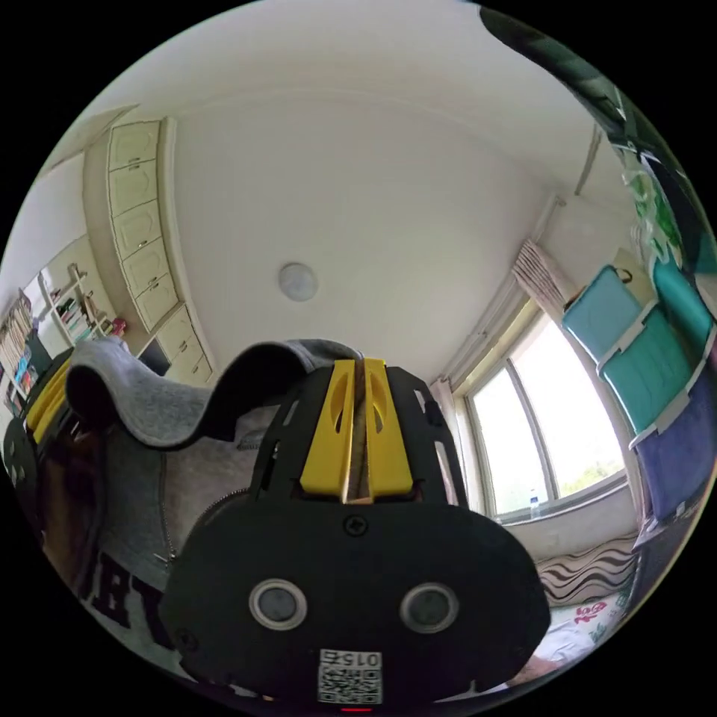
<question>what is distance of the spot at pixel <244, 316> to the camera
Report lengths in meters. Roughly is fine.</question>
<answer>2.5 m</answer>
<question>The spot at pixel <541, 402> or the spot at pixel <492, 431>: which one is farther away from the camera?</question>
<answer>the spot at pixel <492, 431></answer>
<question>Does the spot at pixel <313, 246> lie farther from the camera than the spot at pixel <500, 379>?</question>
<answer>no</answer>
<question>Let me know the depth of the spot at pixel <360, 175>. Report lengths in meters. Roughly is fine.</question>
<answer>1.3 m</answer>
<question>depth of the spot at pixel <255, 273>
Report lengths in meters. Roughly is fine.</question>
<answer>2.1 m</answer>
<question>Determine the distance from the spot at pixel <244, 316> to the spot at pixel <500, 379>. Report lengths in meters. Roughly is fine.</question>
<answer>3.4 m</answer>
